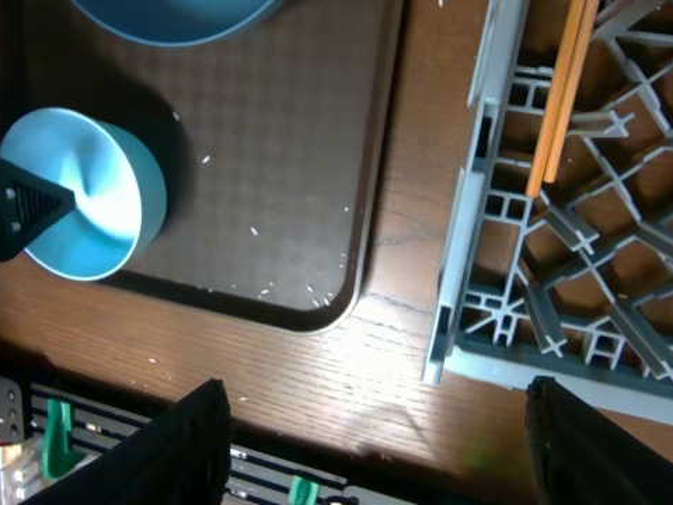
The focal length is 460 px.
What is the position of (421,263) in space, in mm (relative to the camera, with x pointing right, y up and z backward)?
(60, -7, -318)

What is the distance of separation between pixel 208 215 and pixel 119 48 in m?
0.135

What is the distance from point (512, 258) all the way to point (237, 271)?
7.96 inches

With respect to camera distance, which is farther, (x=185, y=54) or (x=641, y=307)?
(x=185, y=54)

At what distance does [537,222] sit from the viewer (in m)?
0.271

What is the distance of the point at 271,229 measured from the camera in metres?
0.340

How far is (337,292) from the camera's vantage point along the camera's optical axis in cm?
33.8

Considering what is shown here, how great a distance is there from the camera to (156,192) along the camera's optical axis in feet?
1.104

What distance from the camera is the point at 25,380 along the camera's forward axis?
42.8 cm

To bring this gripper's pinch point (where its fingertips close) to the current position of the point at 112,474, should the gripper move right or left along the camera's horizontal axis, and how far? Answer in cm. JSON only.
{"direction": "left", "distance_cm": 3.6}

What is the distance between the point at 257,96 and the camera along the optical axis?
31.8 cm

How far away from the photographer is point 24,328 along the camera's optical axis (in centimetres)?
44.1

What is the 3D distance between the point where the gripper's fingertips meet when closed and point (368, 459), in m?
0.309

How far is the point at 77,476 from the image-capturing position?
61 mm

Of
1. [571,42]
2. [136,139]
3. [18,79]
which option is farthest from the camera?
[18,79]

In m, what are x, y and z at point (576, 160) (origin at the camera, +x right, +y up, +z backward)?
(0.148, 0.057, -0.269)

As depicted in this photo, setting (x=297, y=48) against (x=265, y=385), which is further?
(x=265, y=385)

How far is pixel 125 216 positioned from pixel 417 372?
10.09 inches

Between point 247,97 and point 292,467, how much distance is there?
29.0 cm

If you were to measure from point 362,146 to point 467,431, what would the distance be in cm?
22.6

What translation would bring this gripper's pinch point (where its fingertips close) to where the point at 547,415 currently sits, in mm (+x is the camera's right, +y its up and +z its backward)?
(33, 4, 13)

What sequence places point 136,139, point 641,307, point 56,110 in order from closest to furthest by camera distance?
point 641,307 → point 56,110 → point 136,139

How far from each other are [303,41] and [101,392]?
13.88 inches

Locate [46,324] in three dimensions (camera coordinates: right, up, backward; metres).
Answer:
(-0.263, -0.066, -0.432)

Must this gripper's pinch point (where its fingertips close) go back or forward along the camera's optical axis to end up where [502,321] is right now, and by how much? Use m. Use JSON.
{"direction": "forward", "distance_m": 0.201}

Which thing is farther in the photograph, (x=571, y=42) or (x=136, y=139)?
(x=136, y=139)

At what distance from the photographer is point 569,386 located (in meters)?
0.279
